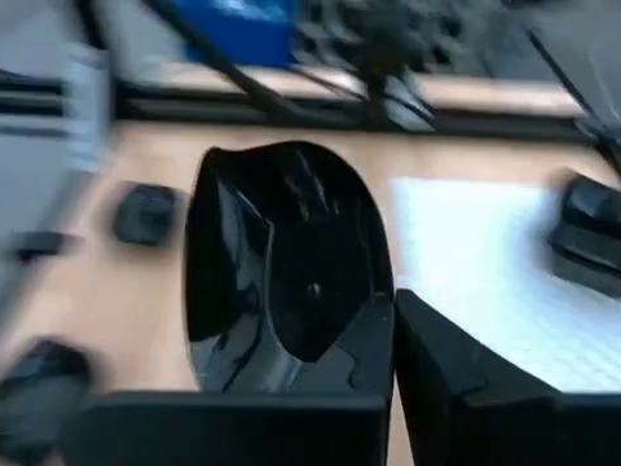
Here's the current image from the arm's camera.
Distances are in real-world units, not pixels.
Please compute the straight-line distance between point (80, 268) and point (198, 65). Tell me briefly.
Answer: Just about 391mm.
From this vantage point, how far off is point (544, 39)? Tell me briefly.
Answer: 2697mm or so.
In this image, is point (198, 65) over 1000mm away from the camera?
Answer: No
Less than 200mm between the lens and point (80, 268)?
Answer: No
